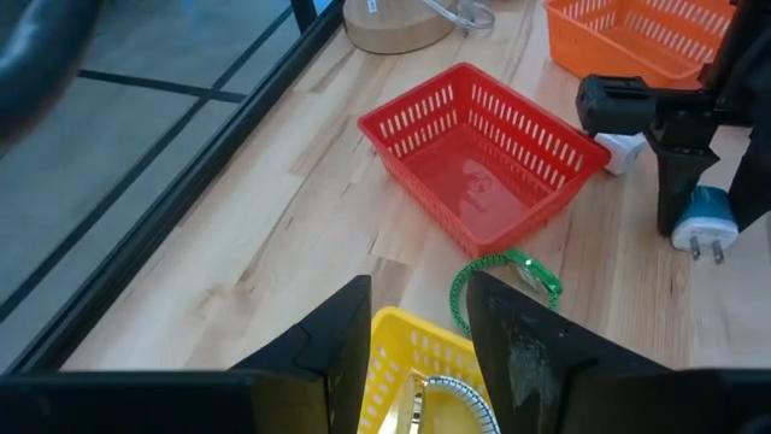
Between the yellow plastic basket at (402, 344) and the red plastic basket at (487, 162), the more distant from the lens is the red plastic basket.
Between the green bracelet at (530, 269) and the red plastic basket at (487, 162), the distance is 12.8 cm.
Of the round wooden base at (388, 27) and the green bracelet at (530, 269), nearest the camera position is the green bracelet.
